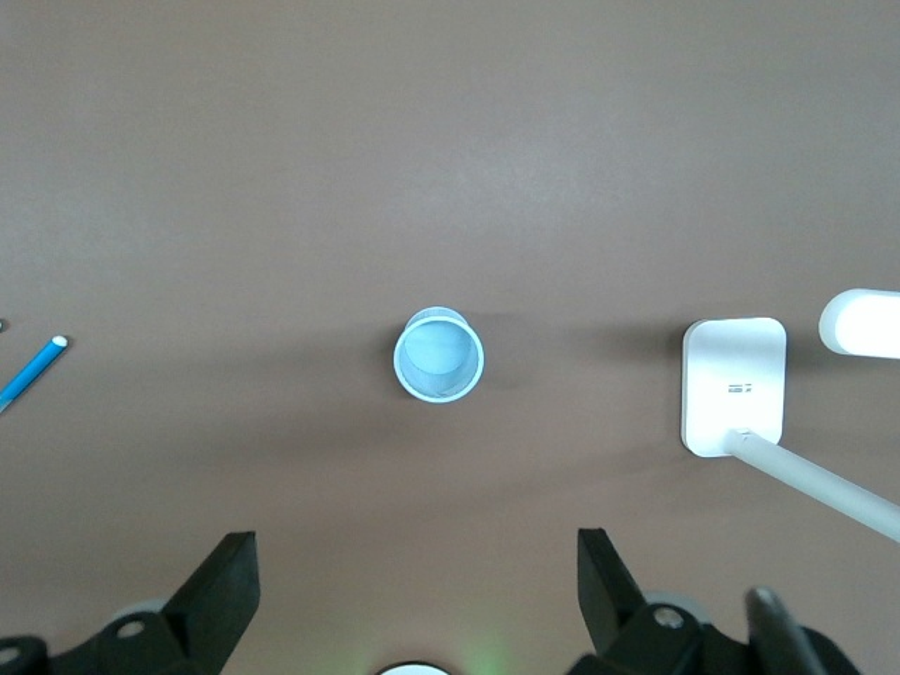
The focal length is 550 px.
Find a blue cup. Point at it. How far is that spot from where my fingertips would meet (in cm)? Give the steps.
Where the fingertips would meet: at (417, 537), depth: about 16.4 cm
Blue cup: at (439, 355), depth: about 63.5 cm
Forward = object depth - fingertip depth = 63.5 - 16.4 = 47.1 cm
Right of the fingertips: about -0.5 cm
Down from the fingertips: about -4.2 cm
Straight-line distance = sqrt(forward^2 + right^2 + down^2) = sqrt(47.1^2 + (-0.5)^2 + (-4.2)^2) = 47.3 cm
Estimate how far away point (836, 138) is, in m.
0.62
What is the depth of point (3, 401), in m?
0.62
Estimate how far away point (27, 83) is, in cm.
58.5
